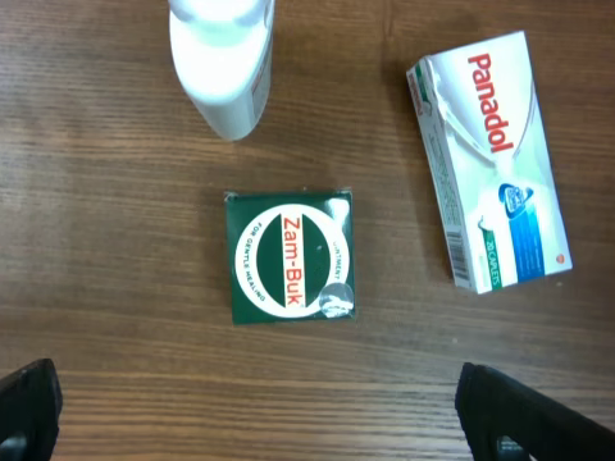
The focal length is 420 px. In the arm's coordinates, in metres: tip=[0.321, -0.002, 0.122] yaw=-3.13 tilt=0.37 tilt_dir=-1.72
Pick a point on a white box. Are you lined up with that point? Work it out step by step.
White box: pixel (470, 81)
Going straight down, the gripper lands at: (256, 287)
Offset right in the image ≈ 0.102 m
Offset up in the image ≈ 0.100 m
Image right, in the arm's axes = (cos(yaw), sin(yaw)) = (cos(-3.13), sin(-3.13)) = (-1.000, -0.012)
Image up, in the arm's axes = (-sin(yaw), cos(yaw)) = (0.012, -1.000)
Move = offset right * image right + offset up * image up = 0.102 * (-1.000, -0.012) + 0.100 * (0.012, -1.000) = (-0.101, -0.101) m
Goal = tip + move = (0.321, -0.002) + (-0.101, -0.101) = (0.220, -0.103) m
Distance to move = sqrt((-0.101)^2 + (-0.101)^2) = 0.143 m
Lined up (within 0.02 m)? 0.143 >= 0.02, so no
